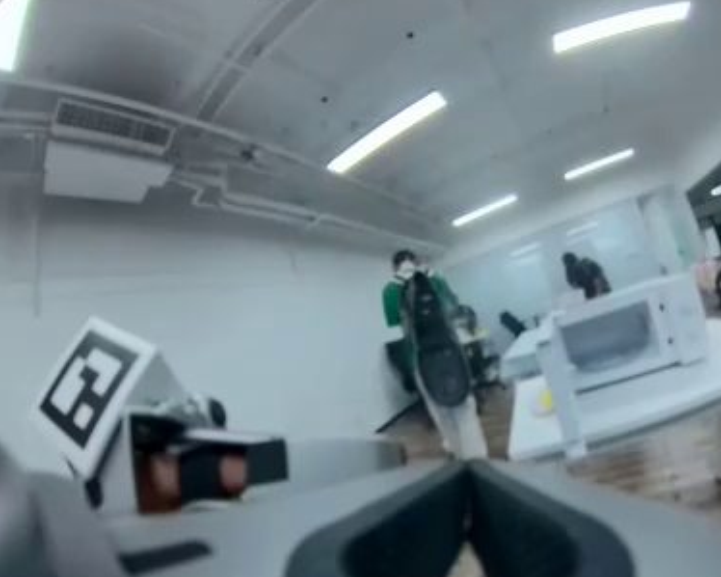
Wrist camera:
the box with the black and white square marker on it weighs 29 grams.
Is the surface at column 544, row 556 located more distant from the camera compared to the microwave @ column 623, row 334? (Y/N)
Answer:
N
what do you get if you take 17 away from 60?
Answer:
60 minus 17 is 43.
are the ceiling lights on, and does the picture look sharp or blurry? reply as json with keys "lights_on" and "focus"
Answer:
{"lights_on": true, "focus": "blurry"}
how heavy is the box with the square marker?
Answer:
it weighs 29 grams.
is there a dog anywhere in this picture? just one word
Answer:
no
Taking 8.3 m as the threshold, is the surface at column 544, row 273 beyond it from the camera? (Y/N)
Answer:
N
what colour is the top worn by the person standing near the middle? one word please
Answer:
green
